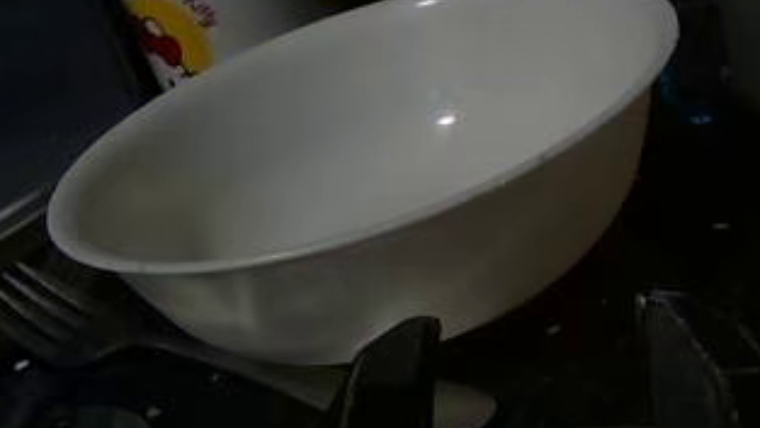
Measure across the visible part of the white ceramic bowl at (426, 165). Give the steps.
Real size ≈ 12.7 cm
Edge pixels: (68, 255), (648, 110)
Apparent size = sqrt((648 - 68)^2 + (255 - 110)^2) = 598 px
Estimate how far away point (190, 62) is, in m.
0.363
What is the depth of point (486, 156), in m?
0.290
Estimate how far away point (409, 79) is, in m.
0.318
